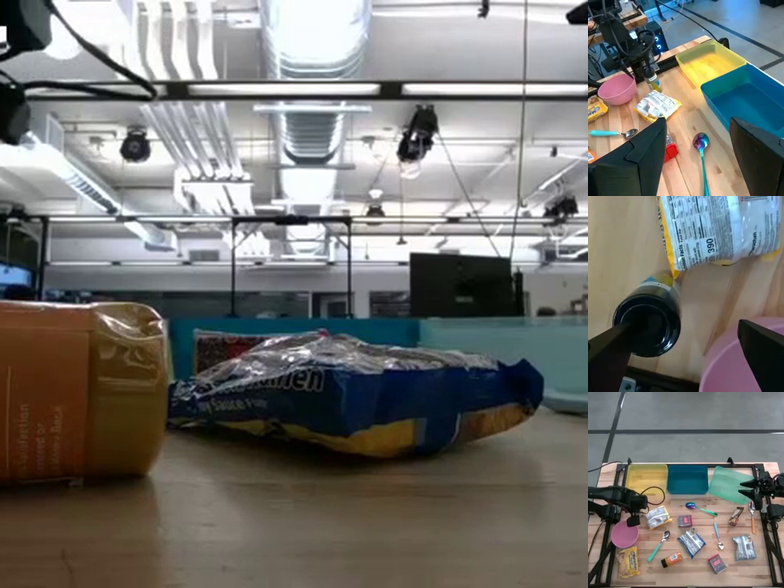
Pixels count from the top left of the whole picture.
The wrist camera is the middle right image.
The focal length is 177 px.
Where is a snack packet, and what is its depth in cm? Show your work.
Position in the image: (721, 228)
Opposite edges: (663, 237), (778, 237)
Size in pixels = 778 − 663 = 115 px
Real size ≈ 10.3 cm
Distance from the camera = focal length × real size / size in pixels = 177 × 10.3 / 115 = 15.9 cm
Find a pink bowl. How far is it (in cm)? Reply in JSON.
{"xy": [731, 367], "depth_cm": 20.3}
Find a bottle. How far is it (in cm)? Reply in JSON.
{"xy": [648, 324], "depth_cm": 10.5}
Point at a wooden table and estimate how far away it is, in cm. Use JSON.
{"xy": [604, 250], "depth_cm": 20.2}
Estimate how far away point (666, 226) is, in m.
0.158
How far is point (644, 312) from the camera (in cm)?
10.4
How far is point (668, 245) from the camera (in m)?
0.162
